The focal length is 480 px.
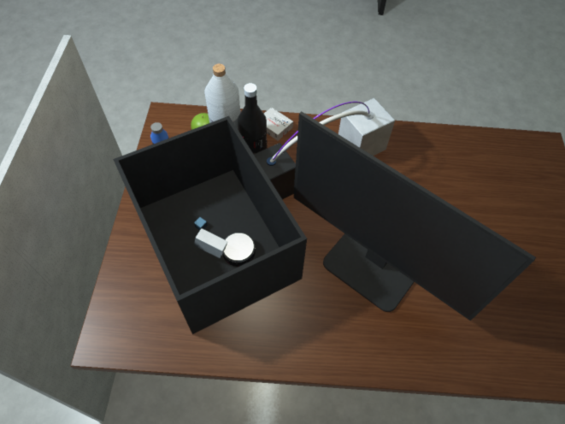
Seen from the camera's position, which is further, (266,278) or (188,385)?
(188,385)

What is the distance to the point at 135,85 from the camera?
9.060 ft

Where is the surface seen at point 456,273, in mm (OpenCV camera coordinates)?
(370, 132, 1021)

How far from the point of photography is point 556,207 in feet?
4.475

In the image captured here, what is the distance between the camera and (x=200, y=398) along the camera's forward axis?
6.238ft

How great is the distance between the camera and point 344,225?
47.11 inches

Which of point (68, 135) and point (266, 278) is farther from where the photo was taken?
point (68, 135)

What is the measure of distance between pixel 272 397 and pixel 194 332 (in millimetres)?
888

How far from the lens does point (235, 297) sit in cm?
111.3

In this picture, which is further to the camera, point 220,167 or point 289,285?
point 220,167

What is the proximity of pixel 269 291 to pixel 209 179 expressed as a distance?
15.39 inches

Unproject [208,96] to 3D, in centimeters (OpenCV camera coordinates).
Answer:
(-19.0, -29.7, 123.8)

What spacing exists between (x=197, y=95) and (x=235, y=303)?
185.3cm

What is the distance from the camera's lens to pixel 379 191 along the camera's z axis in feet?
3.277

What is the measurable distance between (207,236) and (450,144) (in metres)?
0.804

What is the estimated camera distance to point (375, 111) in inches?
53.56

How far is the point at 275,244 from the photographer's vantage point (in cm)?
128.6
